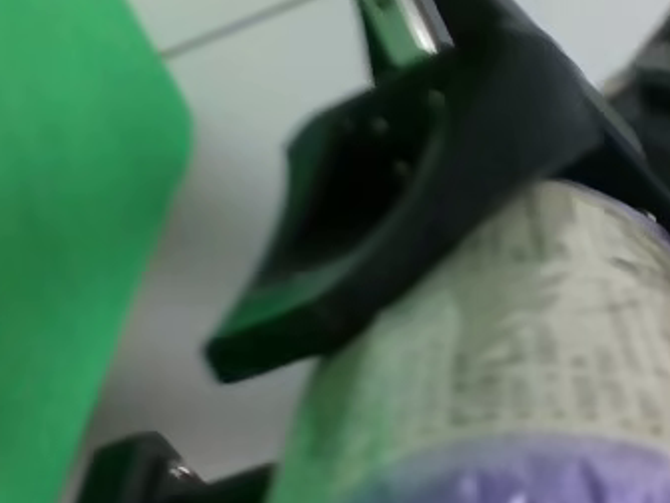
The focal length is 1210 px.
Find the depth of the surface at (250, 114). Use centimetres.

about 75.0 centimetres

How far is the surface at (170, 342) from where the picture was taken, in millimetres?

about 846 millimetres

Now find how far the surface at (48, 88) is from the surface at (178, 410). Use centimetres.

about 36.3 centimetres

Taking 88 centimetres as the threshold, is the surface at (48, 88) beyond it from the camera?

no

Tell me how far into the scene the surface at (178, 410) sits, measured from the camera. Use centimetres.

about 88.6 centimetres

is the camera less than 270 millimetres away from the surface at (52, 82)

no

